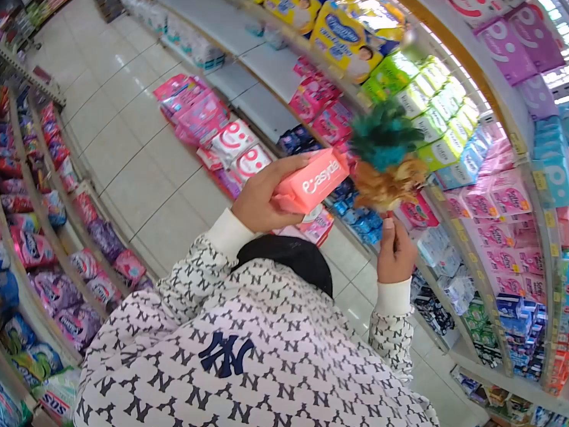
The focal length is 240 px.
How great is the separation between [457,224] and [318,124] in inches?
24.25

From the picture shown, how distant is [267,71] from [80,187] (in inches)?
45.08

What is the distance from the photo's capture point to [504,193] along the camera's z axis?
14.95 inches

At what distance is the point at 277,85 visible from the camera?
0.94 metres

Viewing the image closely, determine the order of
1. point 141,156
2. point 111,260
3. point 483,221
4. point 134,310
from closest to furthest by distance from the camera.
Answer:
1. point 134,310
2. point 483,221
3. point 111,260
4. point 141,156

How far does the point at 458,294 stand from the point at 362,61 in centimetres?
108.3

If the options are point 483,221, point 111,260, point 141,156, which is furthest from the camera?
point 141,156

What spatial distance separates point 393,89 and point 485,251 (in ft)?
2.20

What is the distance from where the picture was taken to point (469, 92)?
21.25 inches

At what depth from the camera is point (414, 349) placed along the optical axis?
4.654 feet

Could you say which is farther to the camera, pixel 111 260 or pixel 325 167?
pixel 111 260

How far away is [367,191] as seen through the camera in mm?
327

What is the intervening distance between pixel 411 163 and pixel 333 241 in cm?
105.5

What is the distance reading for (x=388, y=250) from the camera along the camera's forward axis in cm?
33.9

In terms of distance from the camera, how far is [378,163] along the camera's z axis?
300 mm

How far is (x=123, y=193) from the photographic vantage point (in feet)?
3.81

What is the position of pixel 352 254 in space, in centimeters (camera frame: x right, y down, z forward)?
(40.2, 24.2, 135.3)

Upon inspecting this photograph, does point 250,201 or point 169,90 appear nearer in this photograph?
point 250,201

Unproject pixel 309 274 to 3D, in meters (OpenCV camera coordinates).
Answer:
(0.052, 0.127, 0.482)

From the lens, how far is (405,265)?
329 millimetres

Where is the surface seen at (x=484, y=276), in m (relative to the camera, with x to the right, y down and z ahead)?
(0.740, 0.229, 0.620)

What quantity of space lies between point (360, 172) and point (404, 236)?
124mm

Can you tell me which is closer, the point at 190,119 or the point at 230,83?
the point at 190,119
